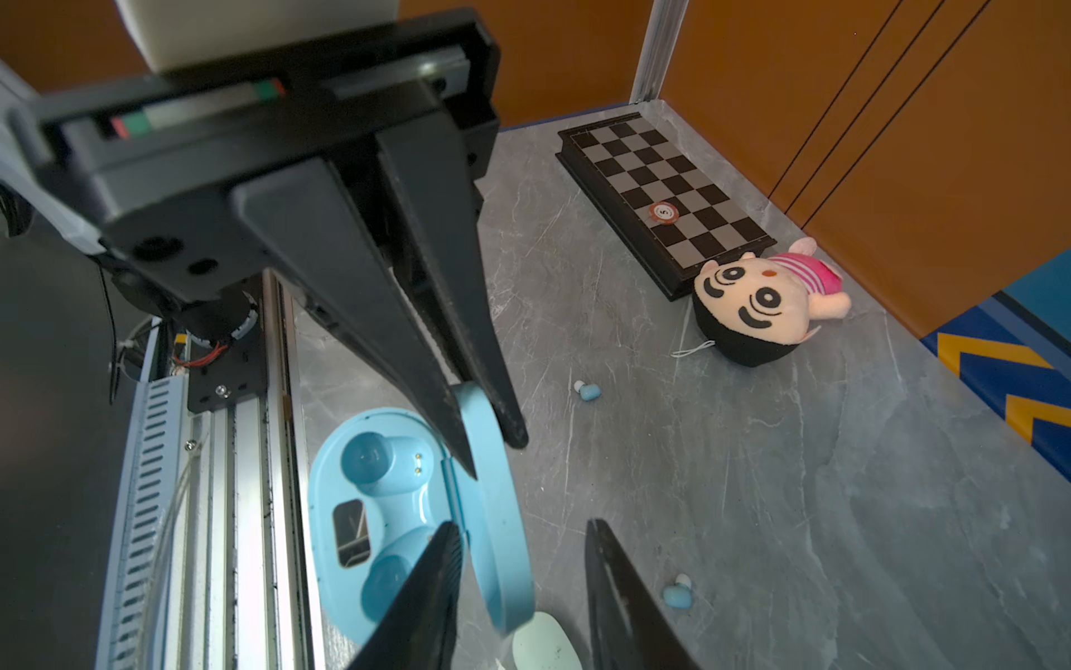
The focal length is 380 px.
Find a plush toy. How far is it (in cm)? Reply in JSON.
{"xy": [760, 298], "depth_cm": 37.2}
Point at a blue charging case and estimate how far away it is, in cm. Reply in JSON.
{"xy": [385, 464], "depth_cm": 11.2}
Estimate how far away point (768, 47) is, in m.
0.558
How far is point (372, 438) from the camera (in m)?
0.111
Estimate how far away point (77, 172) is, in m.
0.067
